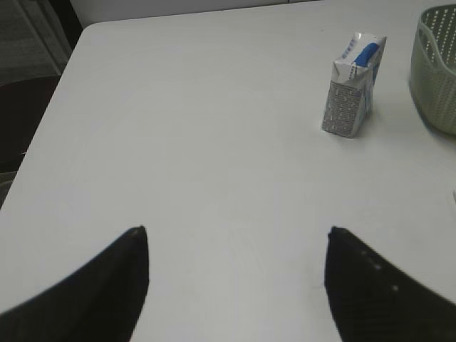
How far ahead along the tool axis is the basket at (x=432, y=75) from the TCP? about 29.1 cm
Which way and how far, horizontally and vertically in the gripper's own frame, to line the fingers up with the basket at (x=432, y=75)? 21.6 cm right, 2.6 cm up
